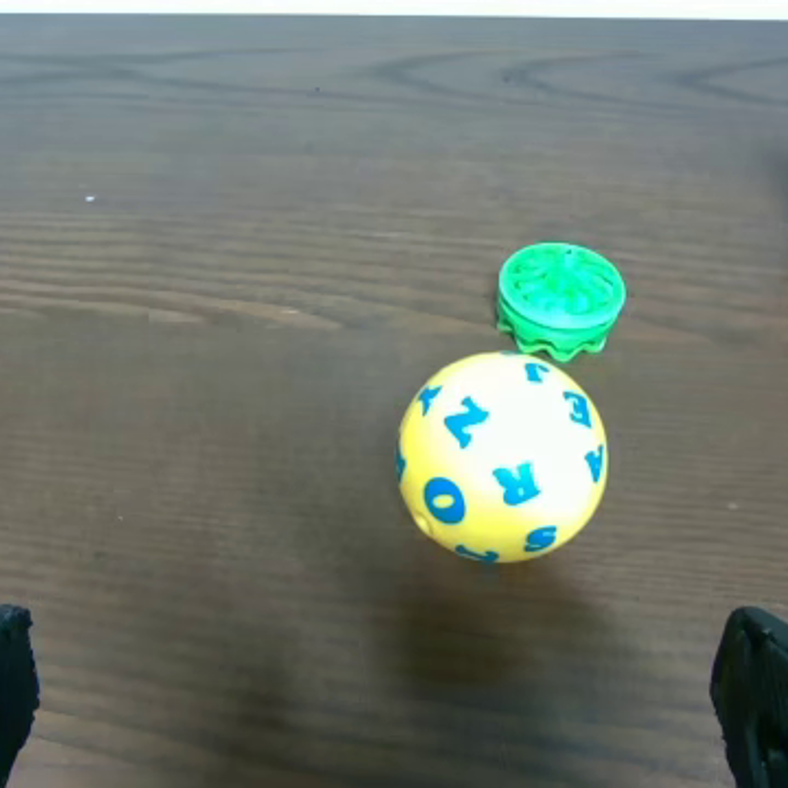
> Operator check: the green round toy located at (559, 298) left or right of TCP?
right
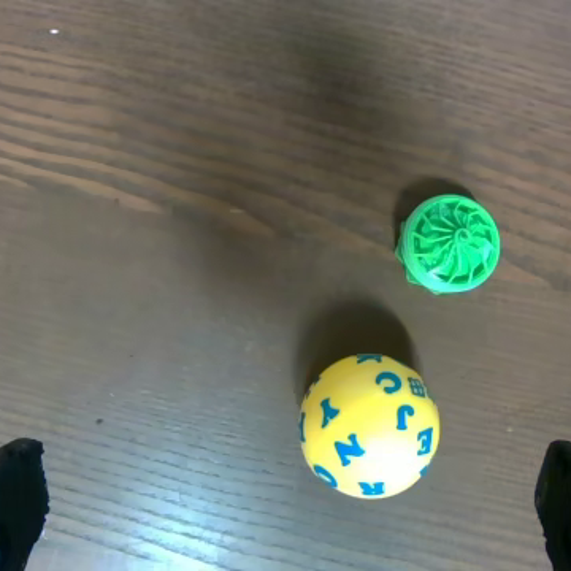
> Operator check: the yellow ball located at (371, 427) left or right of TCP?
right
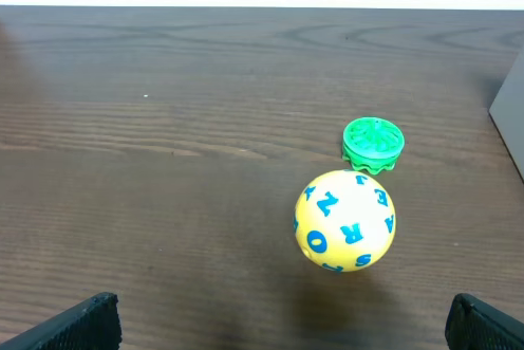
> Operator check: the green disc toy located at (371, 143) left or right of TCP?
right
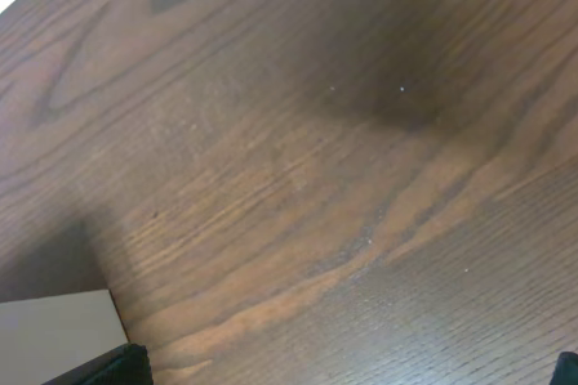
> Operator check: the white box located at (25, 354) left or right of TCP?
left
